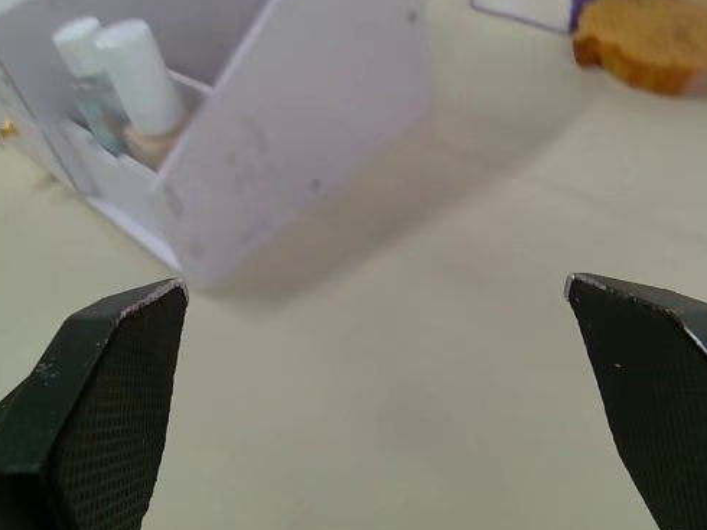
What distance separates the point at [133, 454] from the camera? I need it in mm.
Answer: 73 mm
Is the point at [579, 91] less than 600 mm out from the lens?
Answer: Yes
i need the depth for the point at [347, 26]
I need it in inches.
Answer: 10.9 in
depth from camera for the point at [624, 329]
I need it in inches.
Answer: 3.4 in
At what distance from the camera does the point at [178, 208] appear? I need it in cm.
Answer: 25.0 cm
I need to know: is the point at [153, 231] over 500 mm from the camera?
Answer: No
